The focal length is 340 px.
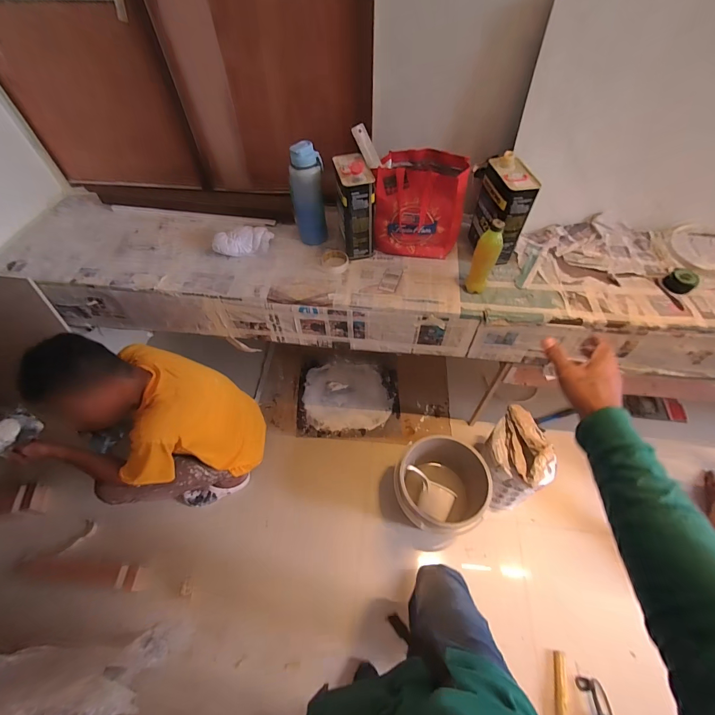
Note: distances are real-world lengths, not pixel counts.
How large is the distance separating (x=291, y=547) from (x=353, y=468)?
394 millimetres

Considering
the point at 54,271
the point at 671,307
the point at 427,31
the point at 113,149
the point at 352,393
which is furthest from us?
the point at 352,393

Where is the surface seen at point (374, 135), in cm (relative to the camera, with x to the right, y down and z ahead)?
(5.3, -68.9, 105.1)

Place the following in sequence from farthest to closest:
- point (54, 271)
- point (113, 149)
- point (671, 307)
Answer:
point (113, 149)
point (54, 271)
point (671, 307)

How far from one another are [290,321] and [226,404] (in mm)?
390

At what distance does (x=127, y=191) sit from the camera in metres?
1.276

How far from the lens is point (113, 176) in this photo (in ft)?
4.289

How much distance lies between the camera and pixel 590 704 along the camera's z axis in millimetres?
1025

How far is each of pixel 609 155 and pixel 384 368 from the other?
1.222 meters

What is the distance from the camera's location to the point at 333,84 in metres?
0.950

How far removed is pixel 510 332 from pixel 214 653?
144.5 centimetres

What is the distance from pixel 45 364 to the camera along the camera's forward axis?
80.3 cm

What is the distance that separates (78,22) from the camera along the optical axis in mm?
946

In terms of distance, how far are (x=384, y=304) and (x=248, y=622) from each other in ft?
4.024

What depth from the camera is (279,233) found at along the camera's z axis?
1154 millimetres

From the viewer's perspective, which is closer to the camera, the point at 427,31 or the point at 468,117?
the point at 427,31

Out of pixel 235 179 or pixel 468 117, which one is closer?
pixel 468 117

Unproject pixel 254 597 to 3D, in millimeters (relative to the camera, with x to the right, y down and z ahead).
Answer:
(-386, 897, 1268)

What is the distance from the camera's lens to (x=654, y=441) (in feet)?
5.071

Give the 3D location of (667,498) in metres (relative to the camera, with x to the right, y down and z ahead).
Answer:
(0.328, 0.149, 0.358)

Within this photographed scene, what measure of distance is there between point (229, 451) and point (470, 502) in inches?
35.91

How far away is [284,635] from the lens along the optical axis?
118.7 cm
